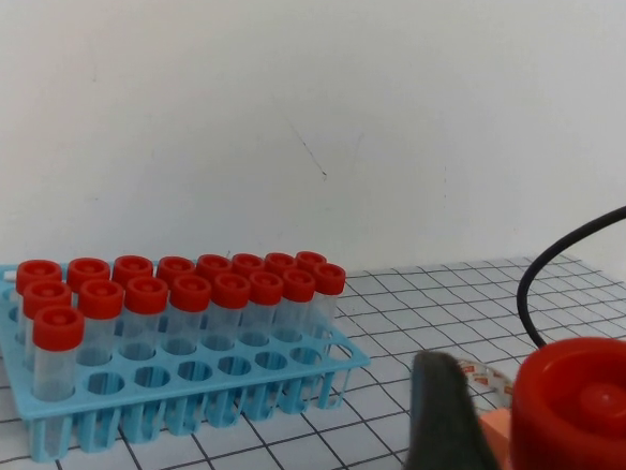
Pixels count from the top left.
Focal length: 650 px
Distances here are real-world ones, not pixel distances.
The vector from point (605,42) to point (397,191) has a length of 37.3 cm.
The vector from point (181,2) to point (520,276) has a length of 66.6 cm.
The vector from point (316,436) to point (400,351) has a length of 18.7 cm.
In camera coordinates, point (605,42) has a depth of 91.0 cm.
